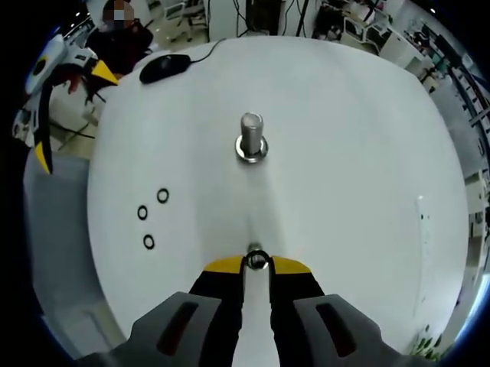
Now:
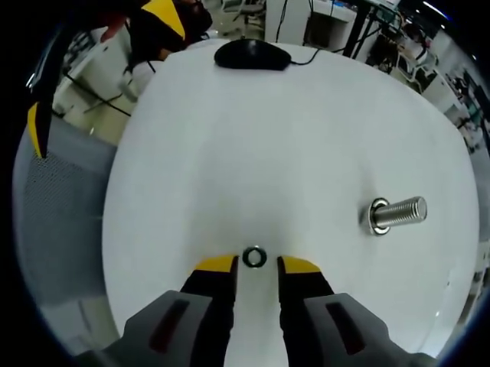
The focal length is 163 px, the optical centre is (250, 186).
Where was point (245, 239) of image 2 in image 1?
[160, 187]
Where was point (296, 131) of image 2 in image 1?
[188, 112]
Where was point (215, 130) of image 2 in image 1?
[142, 129]
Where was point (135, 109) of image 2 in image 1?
[97, 134]
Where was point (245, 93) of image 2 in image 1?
[159, 99]
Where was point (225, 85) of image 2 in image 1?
[147, 97]
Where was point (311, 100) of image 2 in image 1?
[202, 86]
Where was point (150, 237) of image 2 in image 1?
[114, 206]
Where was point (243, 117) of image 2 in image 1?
[156, 115]
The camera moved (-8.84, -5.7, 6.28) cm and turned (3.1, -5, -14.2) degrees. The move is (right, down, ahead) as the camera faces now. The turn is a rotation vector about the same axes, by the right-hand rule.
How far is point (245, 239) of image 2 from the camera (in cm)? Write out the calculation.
In image 1: (160, 187)
Lens distortion: too large to triangulate
Depth by eye ≈ 12.5 cm
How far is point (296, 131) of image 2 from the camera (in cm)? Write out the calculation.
In image 1: (188, 112)
Lens distortion: too large to triangulate
Depth by eye ≈ 15.2 cm
